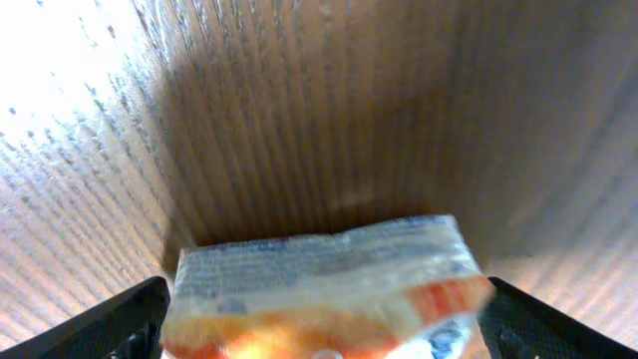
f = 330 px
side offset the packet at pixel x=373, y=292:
Right: 1.2 centimetres
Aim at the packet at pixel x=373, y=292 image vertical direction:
Up
